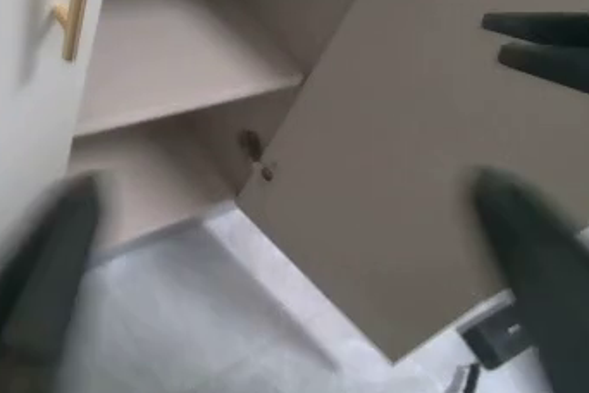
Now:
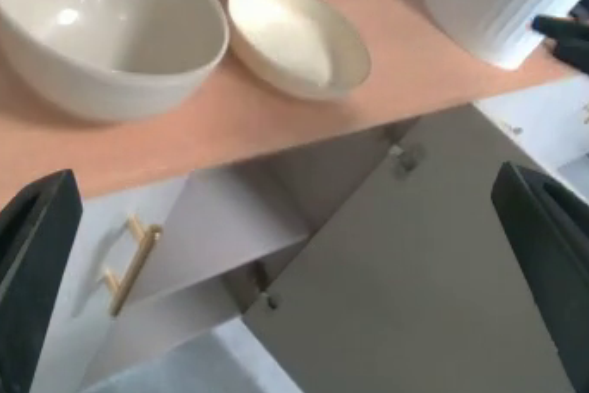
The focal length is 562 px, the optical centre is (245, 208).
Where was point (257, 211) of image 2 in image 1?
[242, 52]
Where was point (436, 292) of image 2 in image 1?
[445, 109]
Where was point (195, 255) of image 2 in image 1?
[174, 85]
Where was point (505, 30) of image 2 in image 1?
out of view
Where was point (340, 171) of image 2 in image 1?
out of view
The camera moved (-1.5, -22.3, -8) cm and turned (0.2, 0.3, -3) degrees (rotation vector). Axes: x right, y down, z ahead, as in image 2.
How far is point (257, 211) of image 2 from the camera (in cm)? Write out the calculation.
In image 1: (242, 52)
Lens distortion: small
With the camera's turn undone = (242, 52) rotated by (-0.2, -0.3, 3) degrees = (247, 54)
Disparity in y = 54 - 211 = -157 px
Pixels from centre = 54 - 208 = -154 px
Depth = (focal length * move down - pixels from centre * move ahead) / disparity = (562 * (-22.3) - (-154) * (-8)) / (-157) = (-12532.6 - 1232) / (-157) = -13764.6 / (-157) = 87.7 cm
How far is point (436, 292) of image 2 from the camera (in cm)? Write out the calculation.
In image 1: (445, 109)
Lens distortion: small
With the camera's turn undone = (445, 109) rotated by (-0.2, -0.3, 3) degrees = (446, 122)
Disparity in y = 122 - 292 = -170 px
Pixels from centre = 122 - 208 = -86 px
Depth = (focal length * move down - pixels from centre * move ahead) / disparity = (562 * (-22.3) - (-86) * (-8)) / (-170) = (-12532.6 - 688) / (-170) = -13220.6 / (-170) = 77.8 cm
